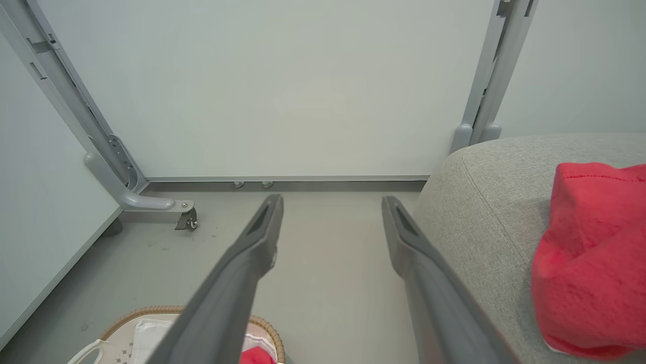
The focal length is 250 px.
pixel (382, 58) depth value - 52.6 cm.
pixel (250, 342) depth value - 38.4 cm.
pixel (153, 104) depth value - 63.1 cm.
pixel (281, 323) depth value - 50.2 cm.
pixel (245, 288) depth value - 7.3 cm.
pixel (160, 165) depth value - 75.9 cm.
